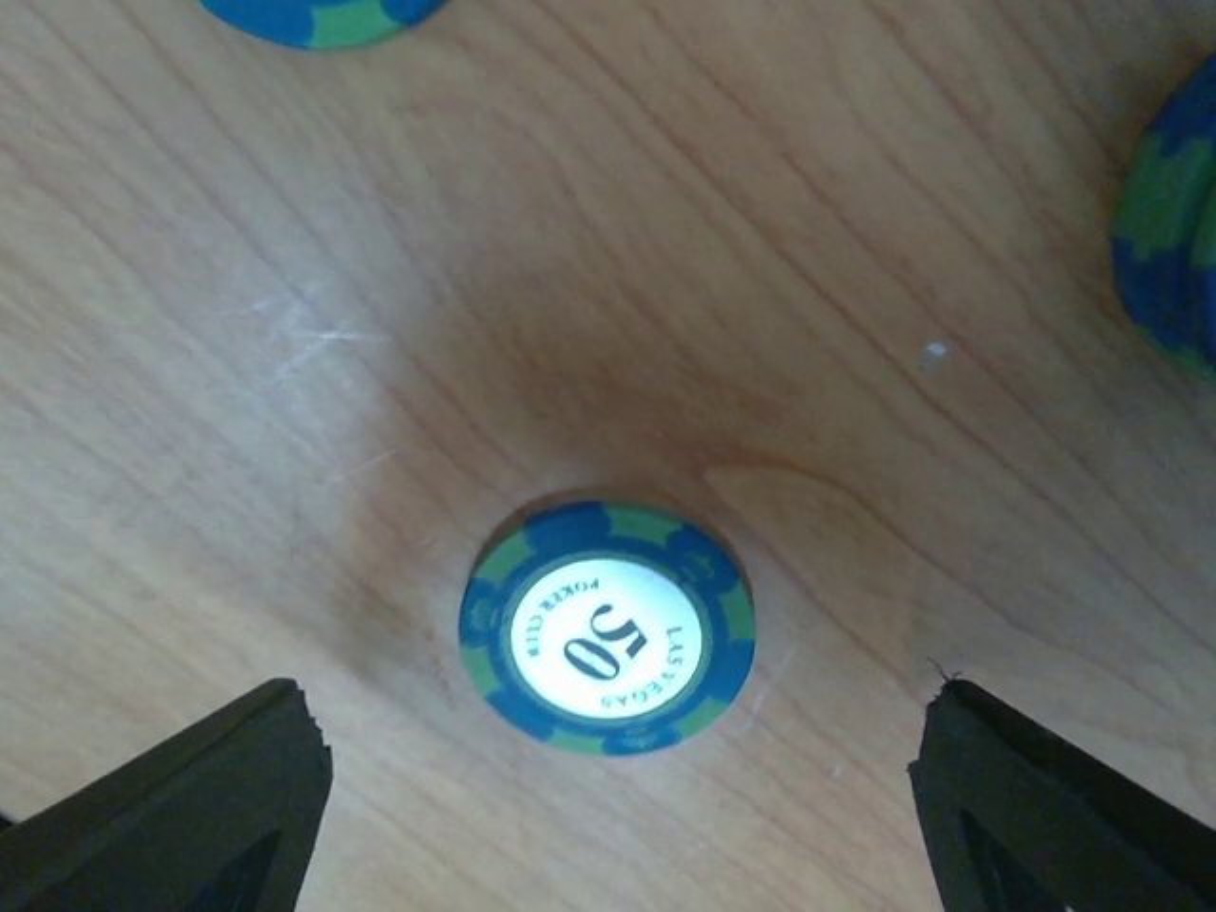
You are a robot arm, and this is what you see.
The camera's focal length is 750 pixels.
- the blue-green chip at pixel 605,616 width (real) (centimetres): 3.9
